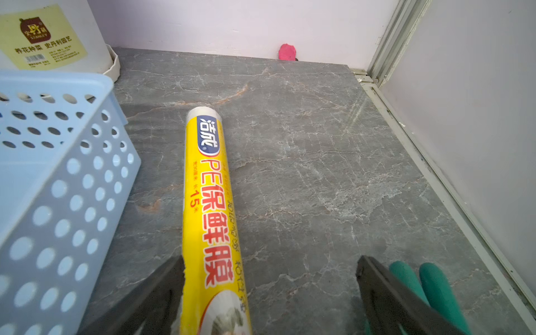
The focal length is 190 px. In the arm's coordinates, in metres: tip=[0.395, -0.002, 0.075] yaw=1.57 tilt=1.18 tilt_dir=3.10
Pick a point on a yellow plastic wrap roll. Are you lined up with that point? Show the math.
Yellow plastic wrap roll: pixel (215, 313)
Spot straight below the gripper: (261, 292)
Offset right in the picture ≈ -0.027 m
Offset up in the picture ≈ -0.015 m
Picture right, in the arm's axes = (cos(yaw), sin(yaw)) = (cos(1.57), sin(1.57)) = (0.001, 1.000)
Picture up, in the arm's axes = (-sin(yaw), cos(yaw)) = (-1.000, 0.001)
Move = offset right * picture right + offset up * picture up = -0.027 * (0.001, 1.000) + (-0.015) * (-1.000, 0.001) = (0.015, -0.027) m
New position = tip + move = (0.395, -0.002) + (0.015, -0.027) = (0.410, -0.029) m
Distance to move = sqrt(0.015^2 + (-0.027)^2) = 0.031 m
Lined up (within 0.02 m)? 0.031 >= 0.02, so no
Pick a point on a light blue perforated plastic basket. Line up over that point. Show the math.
Light blue perforated plastic basket: pixel (69, 158)
Spot straight below the gripper: (261, 292)
Offset right in the picture ≈ -0.118 m
Offset up in the picture ≈ 0.047 m
Picture right, in the arm's axes = (cos(yaw), sin(yaw)) = (cos(1.57), sin(1.57)) = (0.001, 1.000)
Picture up, in the arm's axes = (-sin(yaw), cos(yaw)) = (-1.000, 0.001)
Move = offset right * picture right + offset up * picture up = -0.118 * (0.001, 1.000) + 0.047 * (-1.000, 0.001) = (-0.047, -0.118) m
New position = tip + move = (0.395, -0.002) + (-0.047, -0.118) = (0.348, -0.120) m
Distance to move = sqrt((-0.047)^2 + (-0.118)^2) = 0.127 m
Lined up before moving (within 0.02 m)? 0.127 >= 0.02, so no
